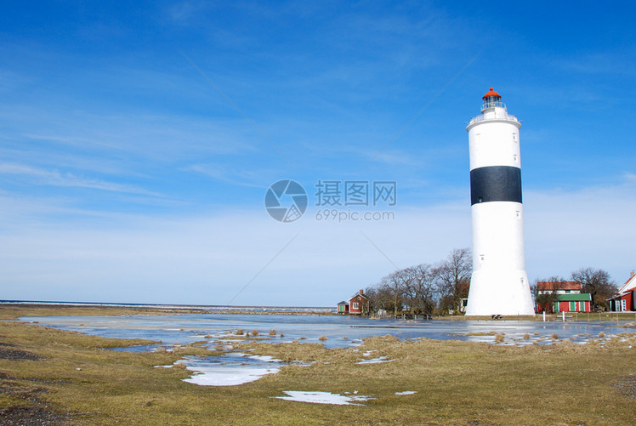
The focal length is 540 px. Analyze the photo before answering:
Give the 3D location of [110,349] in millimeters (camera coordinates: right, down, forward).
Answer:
(-10340, 6797, 27191)

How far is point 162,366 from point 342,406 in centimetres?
1076

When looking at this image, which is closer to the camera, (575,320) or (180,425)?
(180,425)

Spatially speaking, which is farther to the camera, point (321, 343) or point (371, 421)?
point (321, 343)

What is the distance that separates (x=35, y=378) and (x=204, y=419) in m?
6.45

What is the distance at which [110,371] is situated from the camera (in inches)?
689

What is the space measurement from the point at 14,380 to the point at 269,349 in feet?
49.8

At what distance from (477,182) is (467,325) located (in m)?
16.5

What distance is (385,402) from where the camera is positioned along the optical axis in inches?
501

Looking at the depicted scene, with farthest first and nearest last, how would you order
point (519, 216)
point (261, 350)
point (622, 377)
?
point (519, 216), point (261, 350), point (622, 377)

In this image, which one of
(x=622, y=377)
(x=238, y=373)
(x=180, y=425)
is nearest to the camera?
(x=180, y=425)

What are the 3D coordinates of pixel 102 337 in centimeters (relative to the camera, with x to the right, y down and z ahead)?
(-1284, 745, 3242)

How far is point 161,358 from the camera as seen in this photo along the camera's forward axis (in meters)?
22.9

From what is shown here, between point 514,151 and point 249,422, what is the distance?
54.9 meters

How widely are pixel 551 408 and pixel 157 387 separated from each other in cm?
973

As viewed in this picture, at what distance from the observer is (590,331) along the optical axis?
39068mm

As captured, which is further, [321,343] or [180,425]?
[321,343]

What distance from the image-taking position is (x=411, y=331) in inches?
1762

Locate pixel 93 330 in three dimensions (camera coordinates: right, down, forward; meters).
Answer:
(-17.84, 9.31, 43.18)

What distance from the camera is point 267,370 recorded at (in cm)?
1971

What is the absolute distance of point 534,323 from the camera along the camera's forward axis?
2084 inches

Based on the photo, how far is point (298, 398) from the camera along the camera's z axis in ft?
43.9

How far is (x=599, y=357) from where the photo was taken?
20789 mm
